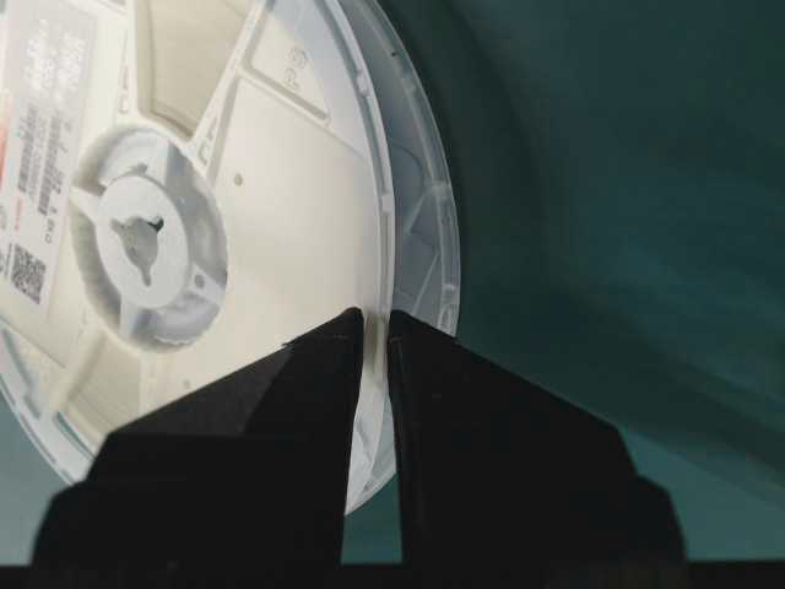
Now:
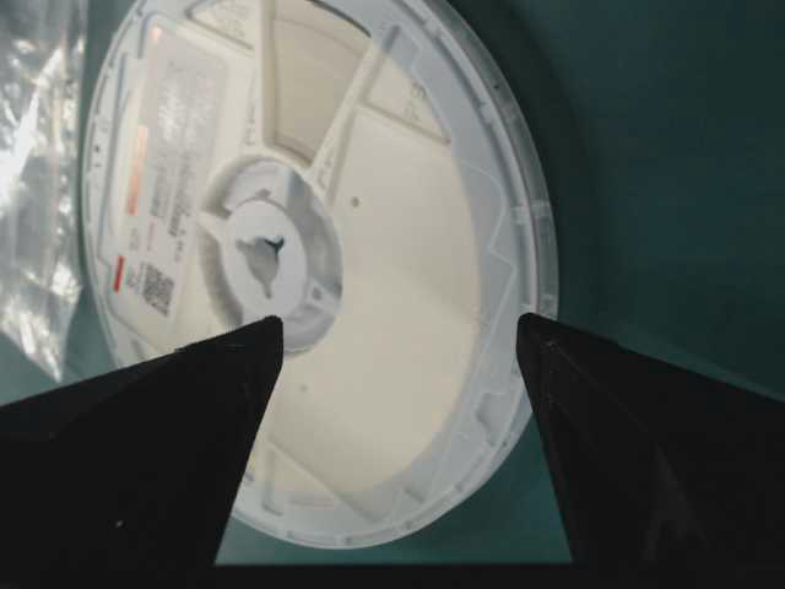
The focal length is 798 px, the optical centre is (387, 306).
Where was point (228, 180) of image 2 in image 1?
[102, 153]
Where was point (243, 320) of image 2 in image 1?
[121, 310]
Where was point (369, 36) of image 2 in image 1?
out of view
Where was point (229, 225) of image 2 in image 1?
[103, 203]
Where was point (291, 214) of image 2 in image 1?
[170, 191]
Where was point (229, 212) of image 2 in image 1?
[104, 189]
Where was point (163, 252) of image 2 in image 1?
[33, 232]
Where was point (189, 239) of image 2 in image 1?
[60, 218]
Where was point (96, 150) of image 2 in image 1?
out of view
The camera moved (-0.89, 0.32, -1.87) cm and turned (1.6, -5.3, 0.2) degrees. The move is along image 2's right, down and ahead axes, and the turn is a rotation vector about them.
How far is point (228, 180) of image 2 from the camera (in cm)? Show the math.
Same point in image 1: (102, 153)
Lens distortion: small
With the camera's turn undone = (102, 153) rotated by (-1.6, 5.3, -0.2) degrees = (183, 181)
Disparity in x = 183 - 228 = -45 px
Pixels from centre = 183 - 387 = -204 px
Depth = (focal length * move right - pixels from centre * move ahead) / disparity = (798 * (-0.89) - (-204) * (-1.87)) / (-45) = (-710.22 - 381.48) / (-45) = -1091.7 / (-45) = 24.3 cm
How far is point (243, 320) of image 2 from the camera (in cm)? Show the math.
Same point in image 1: (121, 310)
Lens distortion: small
With the camera's turn undone = (121, 310) rotated by (-1.6, 5.3, -0.2) degrees = (201, 333)
Disparity in x = 201 - 243 = -42 px
Pixels from centre = 201 - 387 = -186 px
Depth = (focal length * move right - pixels from centre * move ahead) / disparity = (798 * (-0.89) - (-186) * (-1.87)) / (-42) = (-710.22 - 347.82) / (-42) = -1058.04 / (-42) = 25.2 cm
